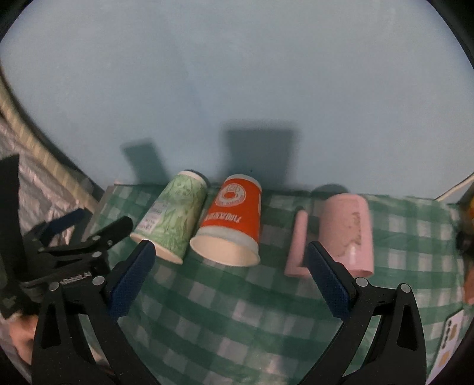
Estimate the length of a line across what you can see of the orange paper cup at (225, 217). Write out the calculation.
Actual size: about 12.2 cm
Endpoints: (224, 264), (226, 178)
Size in the image = sqrt((226 - 224)^2 + (264 - 178)^2) = 86 px
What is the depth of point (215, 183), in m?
0.321
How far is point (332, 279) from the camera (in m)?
0.072
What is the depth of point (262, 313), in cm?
19.6
